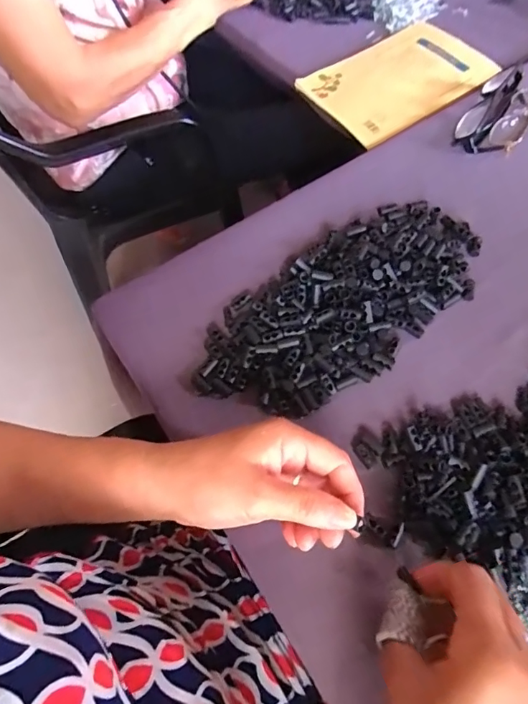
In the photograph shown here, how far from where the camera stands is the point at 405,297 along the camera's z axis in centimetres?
38.0

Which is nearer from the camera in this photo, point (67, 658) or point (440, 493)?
point (67, 658)

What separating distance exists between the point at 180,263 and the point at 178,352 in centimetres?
9.4

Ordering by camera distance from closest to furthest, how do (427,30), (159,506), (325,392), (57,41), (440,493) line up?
(159,506) < (440,493) < (325,392) < (57,41) < (427,30)

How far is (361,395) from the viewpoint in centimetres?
36.2

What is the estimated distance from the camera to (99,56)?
1.740 ft

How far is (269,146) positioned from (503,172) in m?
0.377

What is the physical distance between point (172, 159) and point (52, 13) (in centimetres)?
23.8

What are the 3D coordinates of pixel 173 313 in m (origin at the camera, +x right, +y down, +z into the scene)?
(-0.079, -0.034, 0.403)

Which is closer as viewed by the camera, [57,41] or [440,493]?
[440,493]

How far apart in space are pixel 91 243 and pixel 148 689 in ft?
2.309

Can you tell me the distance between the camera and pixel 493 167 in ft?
1.555

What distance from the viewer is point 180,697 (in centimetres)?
23.5

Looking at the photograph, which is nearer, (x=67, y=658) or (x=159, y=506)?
(x=67, y=658)

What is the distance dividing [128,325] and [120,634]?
0.768 ft

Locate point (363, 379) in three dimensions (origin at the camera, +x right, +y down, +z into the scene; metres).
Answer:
(0.080, 0.022, 0.367)

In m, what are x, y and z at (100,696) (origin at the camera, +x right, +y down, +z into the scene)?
(-0.067, 0.141, 0.188)

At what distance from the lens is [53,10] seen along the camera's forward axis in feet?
1.592

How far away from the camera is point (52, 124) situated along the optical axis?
2.053 feet

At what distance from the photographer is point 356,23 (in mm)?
630

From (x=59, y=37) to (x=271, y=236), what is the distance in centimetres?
33.3

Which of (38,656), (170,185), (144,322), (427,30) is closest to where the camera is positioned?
(38,656)

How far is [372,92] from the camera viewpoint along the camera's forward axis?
0.540m
